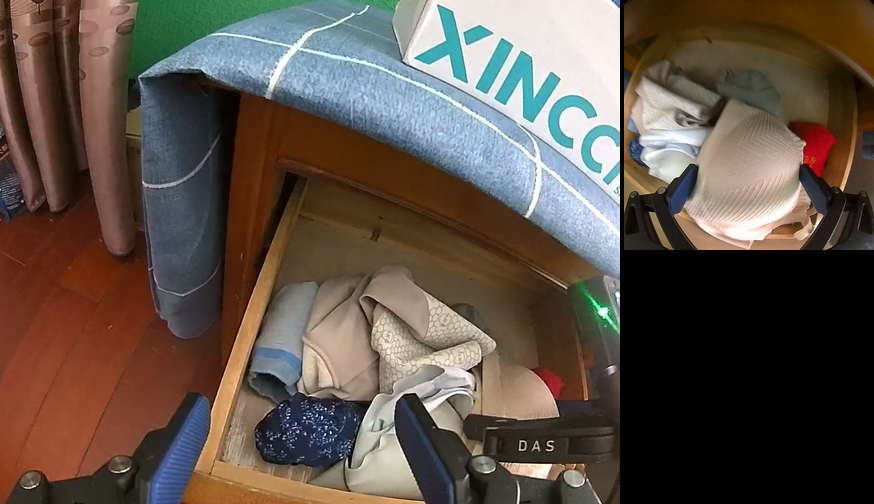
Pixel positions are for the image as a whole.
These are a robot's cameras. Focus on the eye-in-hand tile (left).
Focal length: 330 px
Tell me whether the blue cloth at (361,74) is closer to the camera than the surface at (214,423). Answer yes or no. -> Yes
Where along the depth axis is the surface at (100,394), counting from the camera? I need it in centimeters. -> It's roughly 41.2 cm from the lens.
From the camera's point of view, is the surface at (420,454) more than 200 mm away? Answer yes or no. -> No
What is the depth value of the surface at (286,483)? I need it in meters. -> Approximately 0.153 m.
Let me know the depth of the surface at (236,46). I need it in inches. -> About 4.3 in from the camera.
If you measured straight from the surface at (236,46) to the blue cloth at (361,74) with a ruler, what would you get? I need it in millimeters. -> 48 mm or so.
